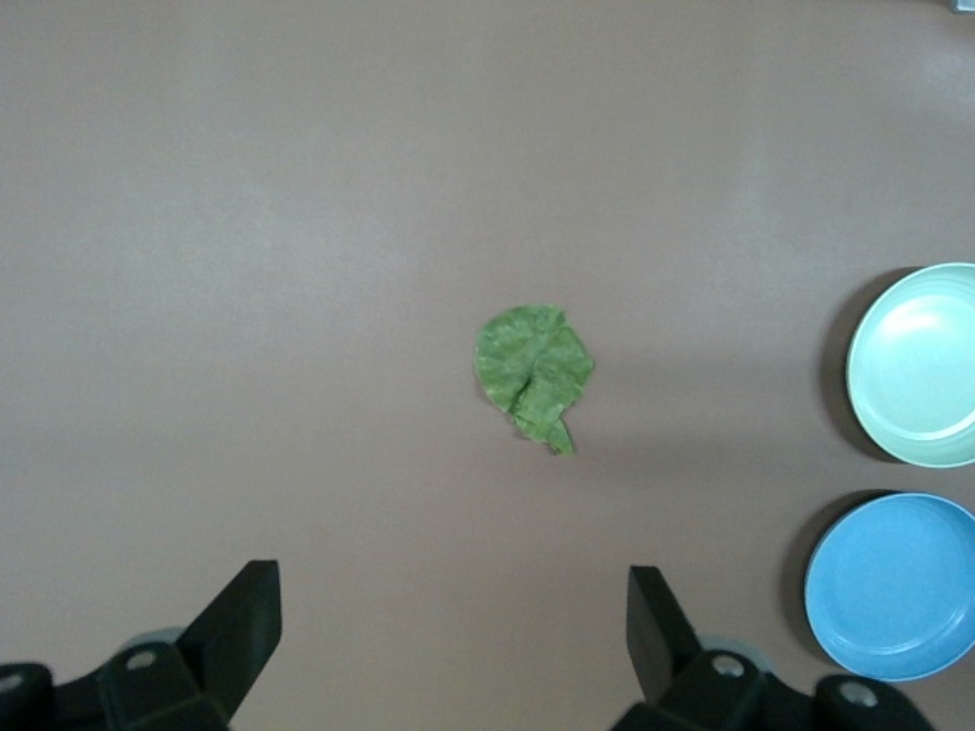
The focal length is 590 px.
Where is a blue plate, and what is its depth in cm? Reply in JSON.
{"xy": [891, 585], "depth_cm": 60.2}
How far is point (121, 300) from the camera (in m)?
0.55
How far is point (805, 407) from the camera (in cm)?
58.6
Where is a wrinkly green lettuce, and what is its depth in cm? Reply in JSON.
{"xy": [532, 364], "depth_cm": 56.8}
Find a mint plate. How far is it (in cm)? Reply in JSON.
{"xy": [917, 364], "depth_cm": 57.7}
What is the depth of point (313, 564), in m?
0.58
